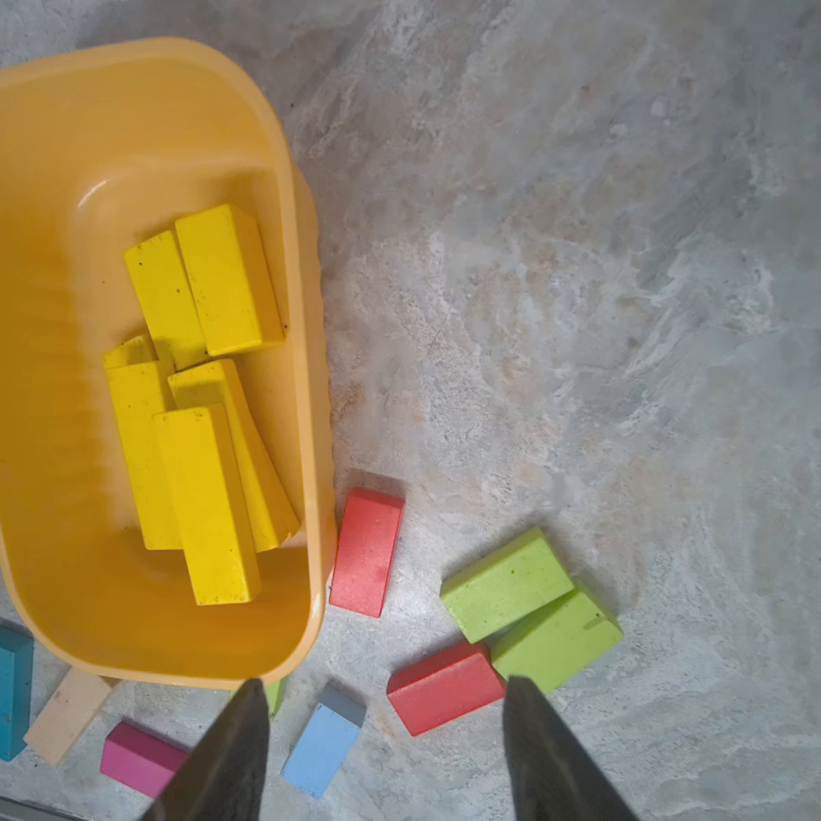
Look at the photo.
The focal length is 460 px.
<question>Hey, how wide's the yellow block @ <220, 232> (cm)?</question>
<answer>about 4 centimetres</answer>
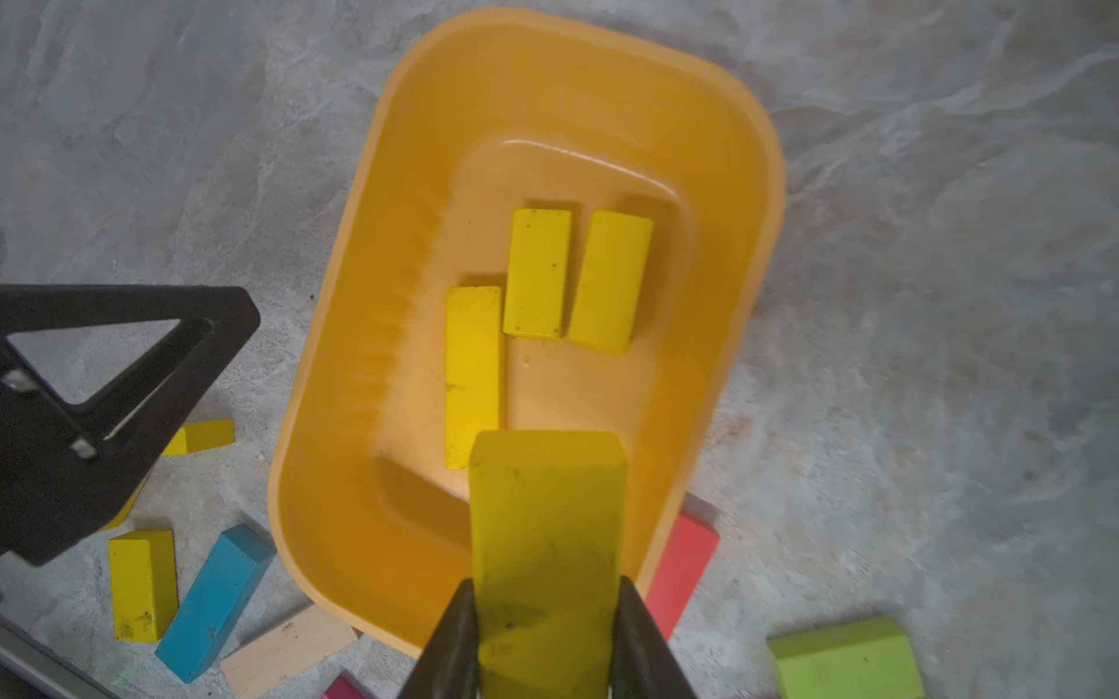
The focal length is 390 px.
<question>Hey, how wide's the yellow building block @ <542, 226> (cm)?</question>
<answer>about 3 centimetres</answer>
